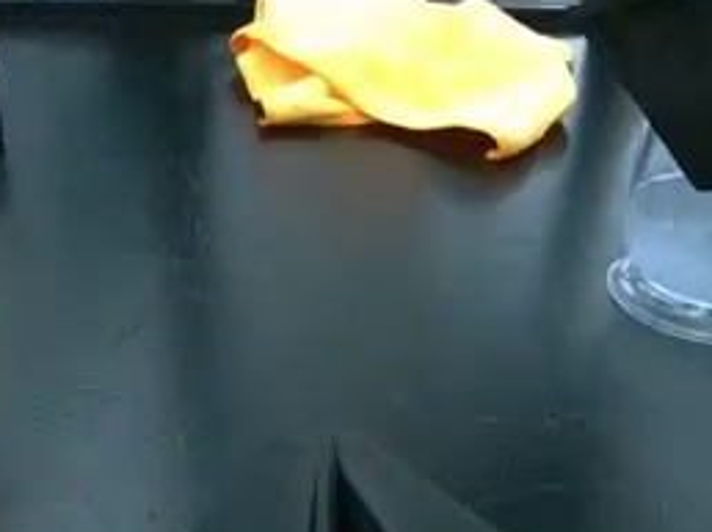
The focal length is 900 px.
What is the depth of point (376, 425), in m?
0.281
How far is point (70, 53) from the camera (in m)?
0.562
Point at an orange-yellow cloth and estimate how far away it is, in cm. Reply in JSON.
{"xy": [357, 53], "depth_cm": 49.2}
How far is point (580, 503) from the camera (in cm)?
25.4
